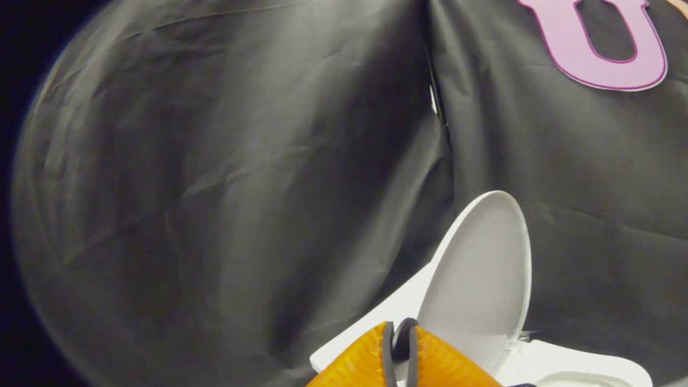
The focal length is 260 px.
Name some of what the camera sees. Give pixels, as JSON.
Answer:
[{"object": "tank", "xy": [367, 323]}, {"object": "white toilet lid", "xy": [483, 279]}]

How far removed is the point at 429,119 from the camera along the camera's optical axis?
50.4cm

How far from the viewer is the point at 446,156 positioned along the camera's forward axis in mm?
501

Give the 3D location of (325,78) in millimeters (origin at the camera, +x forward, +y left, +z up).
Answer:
(394, 41, 217)

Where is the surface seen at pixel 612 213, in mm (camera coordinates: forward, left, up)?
(278, -473, -31)

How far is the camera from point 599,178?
293 millimetres

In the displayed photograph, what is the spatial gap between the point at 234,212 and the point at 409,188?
31.2 centimetres

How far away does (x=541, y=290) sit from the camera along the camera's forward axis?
41.3 centimetres

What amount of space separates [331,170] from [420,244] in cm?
24.8

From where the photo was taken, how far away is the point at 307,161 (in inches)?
15.62

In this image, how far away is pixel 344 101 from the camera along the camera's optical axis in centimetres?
41.2

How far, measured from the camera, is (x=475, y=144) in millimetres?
464

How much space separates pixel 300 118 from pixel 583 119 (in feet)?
1.599

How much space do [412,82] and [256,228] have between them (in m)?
0.421

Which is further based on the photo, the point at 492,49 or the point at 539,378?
the point at 492,49

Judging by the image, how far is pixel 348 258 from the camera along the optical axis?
43.7 centimetres

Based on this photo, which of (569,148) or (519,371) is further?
(569,148)

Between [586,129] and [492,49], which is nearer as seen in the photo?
[586,129]
